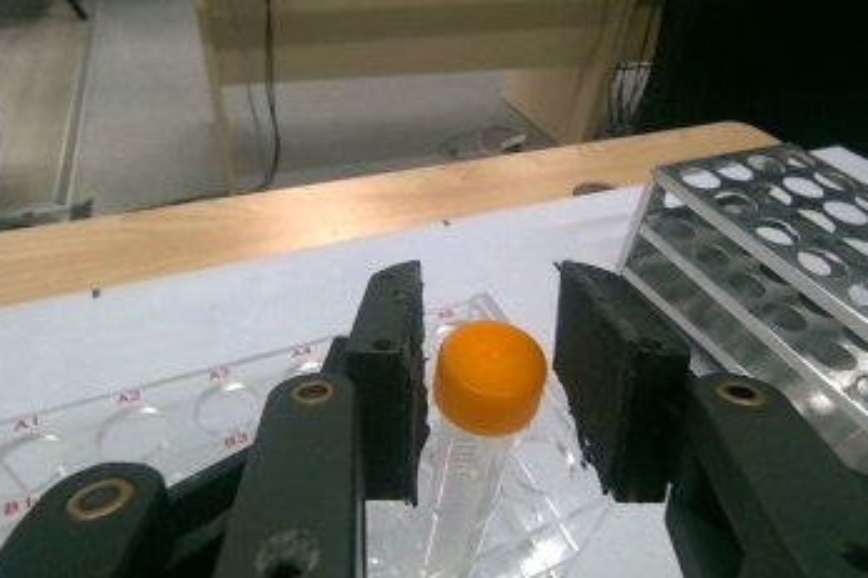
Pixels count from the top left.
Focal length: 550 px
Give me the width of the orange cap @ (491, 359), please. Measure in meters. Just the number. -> 0.017
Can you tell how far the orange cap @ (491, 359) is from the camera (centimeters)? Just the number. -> 9.0
